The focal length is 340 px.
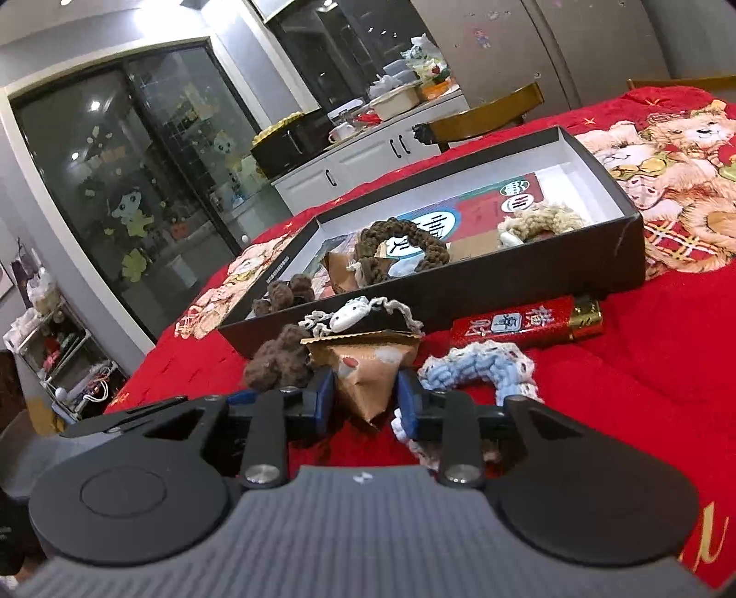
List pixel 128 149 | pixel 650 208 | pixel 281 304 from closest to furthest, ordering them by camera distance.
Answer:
1. pixel 650 208
2. pixel 281 304
3. pixel 128 149

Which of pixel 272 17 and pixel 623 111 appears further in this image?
pixel 272 17

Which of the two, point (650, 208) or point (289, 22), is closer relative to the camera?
point (650, 208)

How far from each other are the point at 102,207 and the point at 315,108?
1559 mm

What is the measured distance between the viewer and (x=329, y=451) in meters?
0.161

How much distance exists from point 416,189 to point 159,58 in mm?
2368

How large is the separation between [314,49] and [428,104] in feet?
3.510

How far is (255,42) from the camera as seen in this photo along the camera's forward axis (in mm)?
1898

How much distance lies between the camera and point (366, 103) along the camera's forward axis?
2.005 m

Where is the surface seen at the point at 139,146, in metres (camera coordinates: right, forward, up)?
(-1.271, 1.503, 0.821)

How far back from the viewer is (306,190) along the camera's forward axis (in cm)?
210.1

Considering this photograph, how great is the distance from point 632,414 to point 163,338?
0.633 m

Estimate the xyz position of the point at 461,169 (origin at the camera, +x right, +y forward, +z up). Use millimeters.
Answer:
(103, 340, 130)

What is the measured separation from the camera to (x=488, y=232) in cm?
25.2

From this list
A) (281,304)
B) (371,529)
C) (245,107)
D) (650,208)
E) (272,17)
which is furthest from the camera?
(245,107)

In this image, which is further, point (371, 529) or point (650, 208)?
point (650, 208)

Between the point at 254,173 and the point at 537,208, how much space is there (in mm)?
2322

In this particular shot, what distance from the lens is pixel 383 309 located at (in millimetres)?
169

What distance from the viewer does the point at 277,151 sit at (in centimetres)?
202.8

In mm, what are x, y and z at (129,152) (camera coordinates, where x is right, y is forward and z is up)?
(-1289, 1448, 767)

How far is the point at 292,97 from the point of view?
83.59 inches

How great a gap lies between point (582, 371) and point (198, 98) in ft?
8.344

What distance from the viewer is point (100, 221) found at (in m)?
1.282
